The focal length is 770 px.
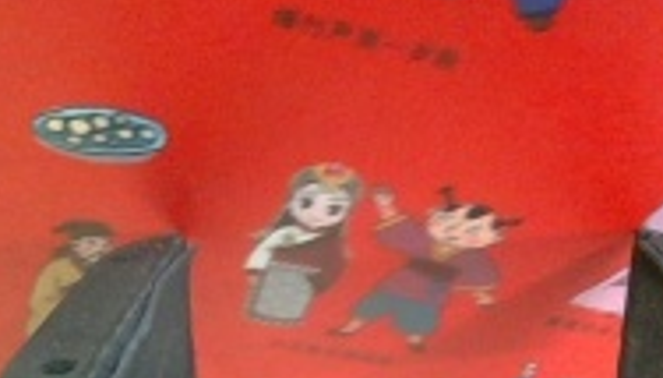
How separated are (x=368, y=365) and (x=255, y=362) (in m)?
0.02

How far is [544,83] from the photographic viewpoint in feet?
0.32

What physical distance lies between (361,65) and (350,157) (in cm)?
1.4

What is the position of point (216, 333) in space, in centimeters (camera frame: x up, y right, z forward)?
(-2.2, -1.8, 11.7)

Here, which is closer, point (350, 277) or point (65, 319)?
point (65, 319)

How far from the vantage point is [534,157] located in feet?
0.35

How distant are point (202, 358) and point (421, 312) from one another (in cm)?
3.7

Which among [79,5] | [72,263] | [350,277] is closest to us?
[79,5]

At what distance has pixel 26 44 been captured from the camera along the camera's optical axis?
0.07 m

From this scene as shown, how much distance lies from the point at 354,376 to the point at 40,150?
0.08m

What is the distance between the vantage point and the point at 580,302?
123 mm

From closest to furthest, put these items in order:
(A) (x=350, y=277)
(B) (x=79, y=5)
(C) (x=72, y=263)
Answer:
(B) (x=79, y=5) < (C) (x=72, y=263) < (A) (x=350, y=277)

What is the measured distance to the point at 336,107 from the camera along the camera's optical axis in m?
0.10

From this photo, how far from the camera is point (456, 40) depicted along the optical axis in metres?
0.09

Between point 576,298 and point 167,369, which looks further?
point 576,298

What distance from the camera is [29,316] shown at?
99 mm

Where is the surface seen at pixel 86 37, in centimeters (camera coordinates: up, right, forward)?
(1.4, -2.3, 7.3)

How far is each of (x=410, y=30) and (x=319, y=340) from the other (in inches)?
2.39

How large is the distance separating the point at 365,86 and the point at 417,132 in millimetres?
11

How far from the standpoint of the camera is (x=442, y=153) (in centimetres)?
10.5

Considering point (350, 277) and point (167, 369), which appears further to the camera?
point (350, 277)

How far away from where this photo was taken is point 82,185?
85mm

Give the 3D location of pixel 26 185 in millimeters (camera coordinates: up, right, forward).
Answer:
(0, -33, 84)
